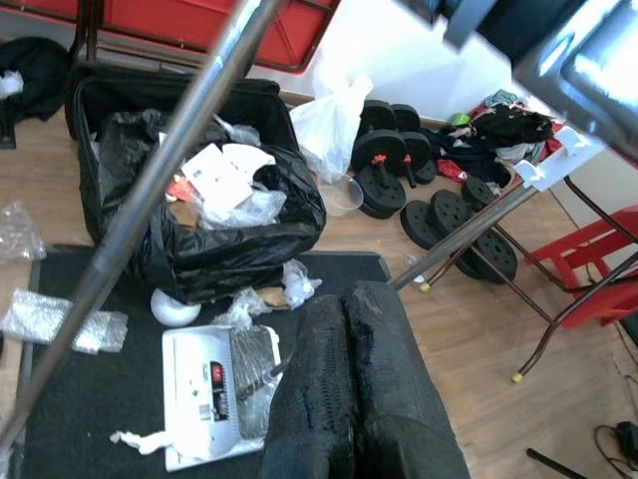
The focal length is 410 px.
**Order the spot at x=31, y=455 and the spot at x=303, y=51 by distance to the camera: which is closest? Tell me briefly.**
The spot at x=31, y=455 is closest.

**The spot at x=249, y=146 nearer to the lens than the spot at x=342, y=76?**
yes

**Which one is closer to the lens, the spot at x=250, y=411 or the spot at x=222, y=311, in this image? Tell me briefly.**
The spot at x=250, y=411 is nearer.

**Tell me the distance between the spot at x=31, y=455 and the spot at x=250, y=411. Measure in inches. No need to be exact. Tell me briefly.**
Around 13 in.

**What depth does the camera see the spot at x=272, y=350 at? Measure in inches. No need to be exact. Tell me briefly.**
Estimated at 33 in.

